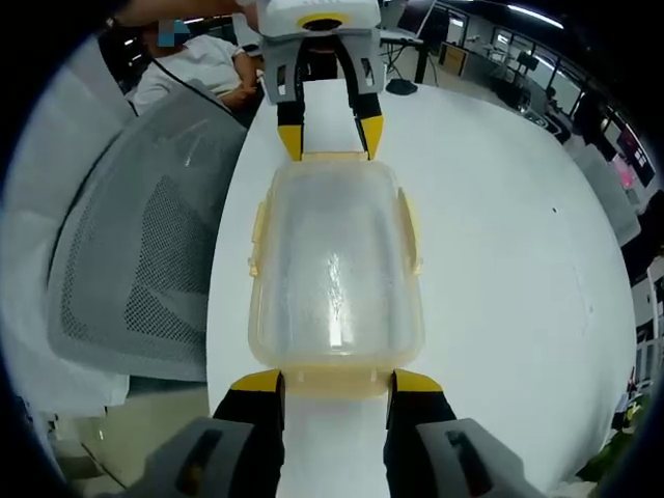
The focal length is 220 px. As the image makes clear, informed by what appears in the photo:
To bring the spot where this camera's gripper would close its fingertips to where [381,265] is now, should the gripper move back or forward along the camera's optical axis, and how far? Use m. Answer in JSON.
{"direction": "forward", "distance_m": 0.072}

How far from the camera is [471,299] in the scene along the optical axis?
199 mm

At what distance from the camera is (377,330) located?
0.578ft

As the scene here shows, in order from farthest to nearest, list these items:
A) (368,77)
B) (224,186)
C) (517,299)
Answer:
(224,186) → (517,299) → (368,77)

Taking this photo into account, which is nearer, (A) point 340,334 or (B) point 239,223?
(A) point 340,334

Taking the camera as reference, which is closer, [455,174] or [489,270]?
[489,270]

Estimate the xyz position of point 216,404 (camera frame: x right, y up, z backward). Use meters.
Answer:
(-0.119, -0.143, -0.163)

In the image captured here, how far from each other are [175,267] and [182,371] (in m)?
0.119

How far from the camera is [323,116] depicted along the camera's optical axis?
0.348 m

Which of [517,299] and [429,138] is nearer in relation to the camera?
[517,299]

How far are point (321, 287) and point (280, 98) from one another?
17.1 cm

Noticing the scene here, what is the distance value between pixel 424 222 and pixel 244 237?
0.213 metres

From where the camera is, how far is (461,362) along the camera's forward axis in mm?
173

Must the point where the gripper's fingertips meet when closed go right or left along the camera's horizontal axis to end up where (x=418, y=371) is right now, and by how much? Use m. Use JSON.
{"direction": "right", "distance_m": 0.067}

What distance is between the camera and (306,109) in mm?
368

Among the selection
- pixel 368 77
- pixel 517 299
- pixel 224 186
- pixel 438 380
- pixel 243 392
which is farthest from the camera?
pixel 224 186

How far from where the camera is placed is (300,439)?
151 mm

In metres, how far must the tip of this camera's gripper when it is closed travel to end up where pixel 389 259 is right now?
0.103

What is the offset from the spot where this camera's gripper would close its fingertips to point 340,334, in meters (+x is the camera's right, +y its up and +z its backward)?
(-0.005, -0.004, -0.047)

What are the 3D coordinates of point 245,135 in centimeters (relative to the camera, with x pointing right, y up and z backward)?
(-17.8, 25.7, -36.0)

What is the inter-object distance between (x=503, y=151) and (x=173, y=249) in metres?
0.599

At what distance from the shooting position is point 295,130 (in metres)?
0.163

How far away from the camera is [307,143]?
310mm

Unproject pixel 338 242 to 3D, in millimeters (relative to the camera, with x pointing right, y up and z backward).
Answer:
(5, 20, -211)

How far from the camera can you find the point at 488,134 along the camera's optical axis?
33.8 cm

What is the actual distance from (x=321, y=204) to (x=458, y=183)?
206mm

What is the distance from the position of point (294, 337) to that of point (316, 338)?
19mm
